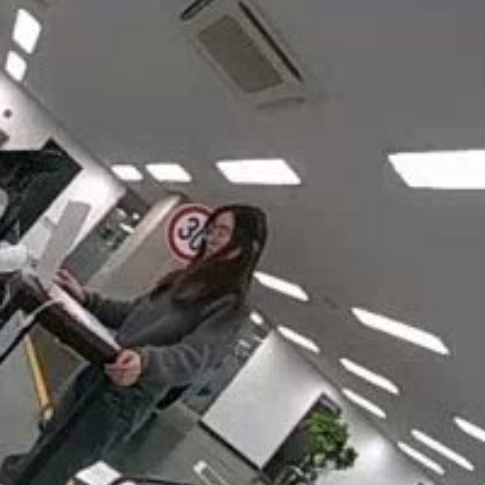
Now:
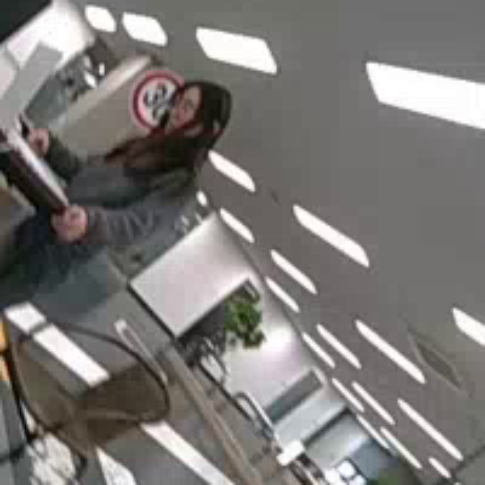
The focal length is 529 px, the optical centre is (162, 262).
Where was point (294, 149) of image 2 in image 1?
[337, 251]
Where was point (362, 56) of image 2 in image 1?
[383, 151]
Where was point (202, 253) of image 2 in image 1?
[269, 373]
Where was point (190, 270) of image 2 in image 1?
[260, 394]
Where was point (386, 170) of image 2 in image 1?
[439, 252]
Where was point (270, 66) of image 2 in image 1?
[293, 179]
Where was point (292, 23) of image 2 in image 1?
[304, 136]
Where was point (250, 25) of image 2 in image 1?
[266, 149]
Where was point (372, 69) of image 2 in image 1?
[395, 159]
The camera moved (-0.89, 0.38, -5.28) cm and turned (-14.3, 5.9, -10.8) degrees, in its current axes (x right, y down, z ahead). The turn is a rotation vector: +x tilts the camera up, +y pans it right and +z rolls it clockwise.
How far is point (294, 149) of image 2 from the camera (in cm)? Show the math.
In image 1: (337, 251)
Lens distortion: small
Corrected for the turn = (337, 251) rotated by (14.3, -5.9, 10.8) degrees = (294, 147)
Shift in y = 147 − 149 = -2 px, too small to triangulate
Depth ≈ 473.2 cm
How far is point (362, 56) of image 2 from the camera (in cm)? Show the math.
In image 1: (383, 151)
Lens distortion: small
Corrected for the turn = (383, 151) rotated by (14.3, -5.9, 10.8) degrees = (366, 53)
Shift in x = 366 − 362 = 4 px, too small to triangulate
Depth ≈ 308.8 cm
